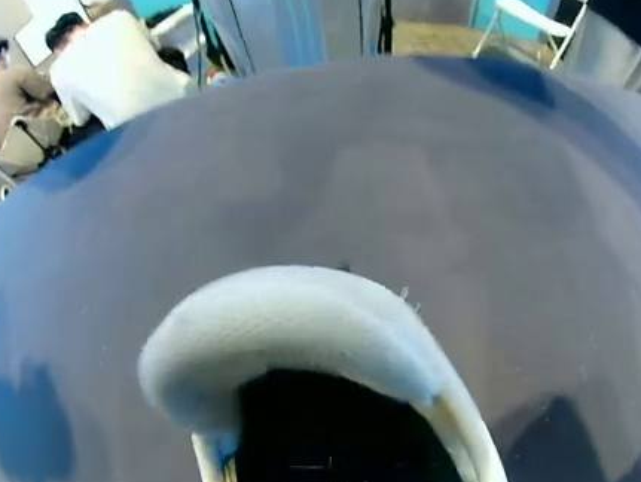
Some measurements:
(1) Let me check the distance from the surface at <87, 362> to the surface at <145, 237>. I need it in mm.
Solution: 97
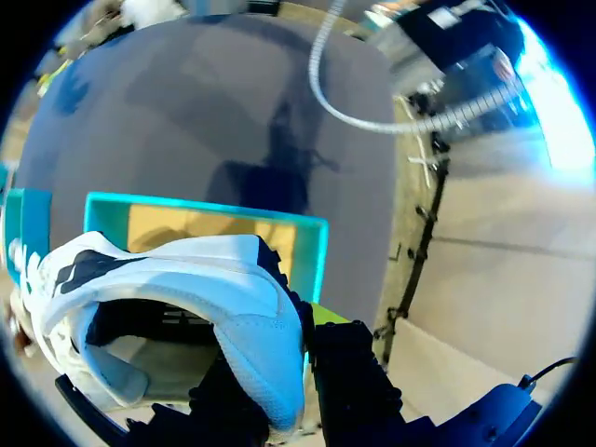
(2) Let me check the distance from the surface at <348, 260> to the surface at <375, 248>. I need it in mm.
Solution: 76
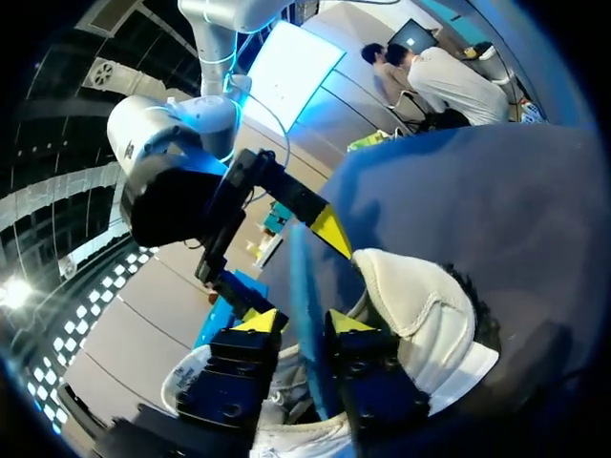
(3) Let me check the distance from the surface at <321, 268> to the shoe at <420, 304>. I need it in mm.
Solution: 359
